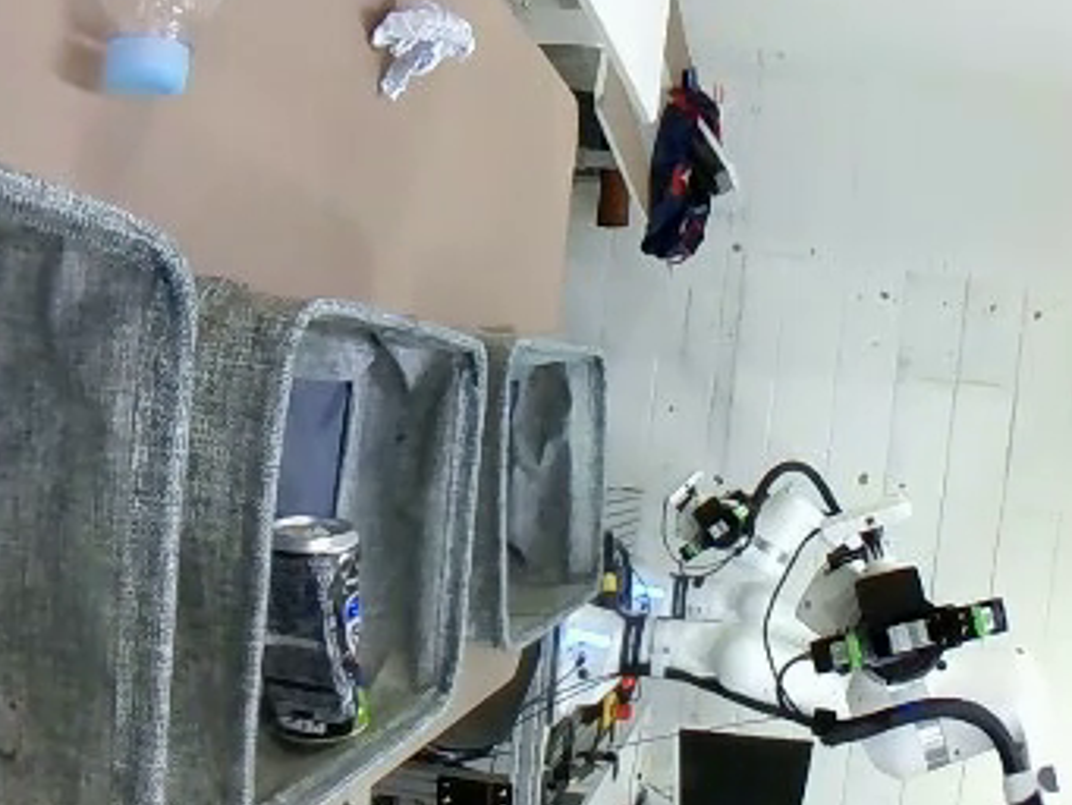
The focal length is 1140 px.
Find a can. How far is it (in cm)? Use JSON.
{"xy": [312, 696], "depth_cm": 57.0}
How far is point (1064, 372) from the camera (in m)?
3.690
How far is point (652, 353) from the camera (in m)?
3.880
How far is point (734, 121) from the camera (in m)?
3.802
